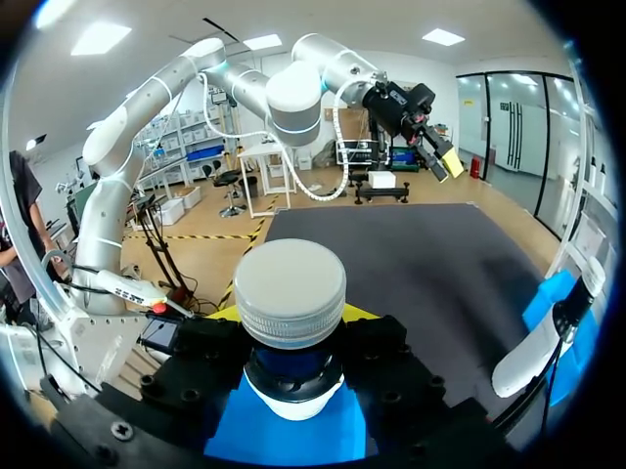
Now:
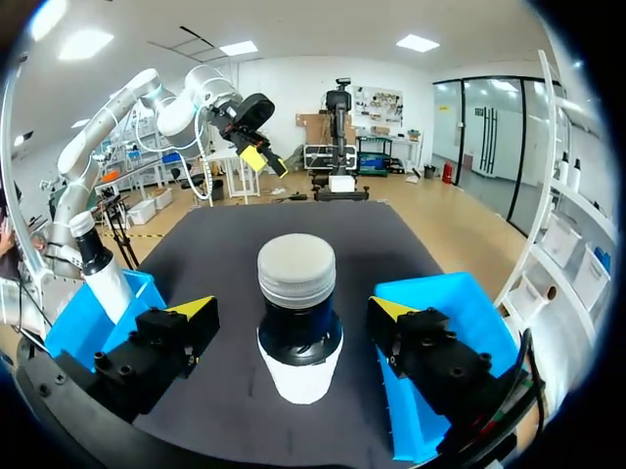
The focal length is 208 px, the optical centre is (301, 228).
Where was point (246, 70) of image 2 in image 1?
[270, 65]
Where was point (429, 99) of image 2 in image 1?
[454, 92]
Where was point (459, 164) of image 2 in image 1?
[486, 159]
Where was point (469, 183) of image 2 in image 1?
[497, 178]
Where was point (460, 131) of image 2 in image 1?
[486, 125]
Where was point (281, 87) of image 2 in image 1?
hidden
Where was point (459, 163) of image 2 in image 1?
[486, 158]
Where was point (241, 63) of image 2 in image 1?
[264, 58]
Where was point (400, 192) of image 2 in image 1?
[432, 188]
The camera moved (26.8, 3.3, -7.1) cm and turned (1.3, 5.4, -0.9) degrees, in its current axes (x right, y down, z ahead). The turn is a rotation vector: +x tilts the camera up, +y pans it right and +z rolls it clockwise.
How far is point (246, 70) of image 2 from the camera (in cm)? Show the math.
Match in image 1: (270, 65)
Lens distortion: too large to triangulate
Estimated depth ≈ 329.6 cm
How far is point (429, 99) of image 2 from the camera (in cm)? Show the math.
Match in image 1: (454, 92)
Lens distortion: too large to triangulate
Estimated depth ≈ 346.9 cm
